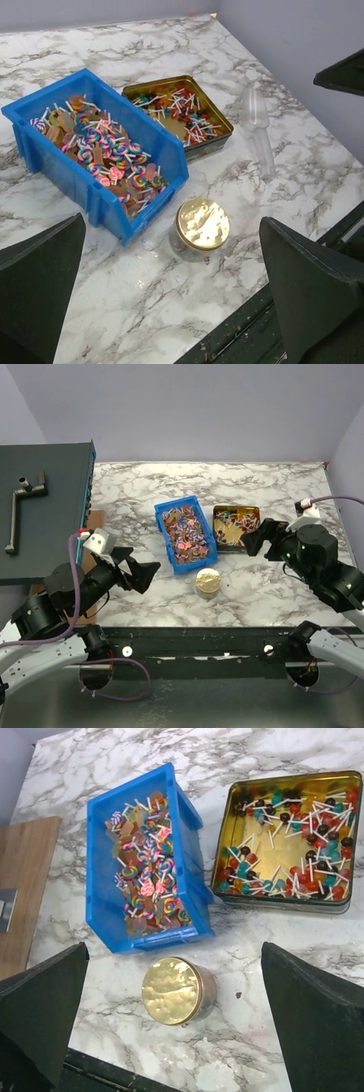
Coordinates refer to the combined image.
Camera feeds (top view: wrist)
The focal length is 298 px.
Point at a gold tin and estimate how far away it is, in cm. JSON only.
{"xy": [209, 145], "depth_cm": 57.5}
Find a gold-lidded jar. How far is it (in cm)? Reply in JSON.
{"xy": [199, 226], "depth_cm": 43.7}
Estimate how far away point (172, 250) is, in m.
0.47
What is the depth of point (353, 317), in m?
0.07
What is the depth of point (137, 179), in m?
0.48
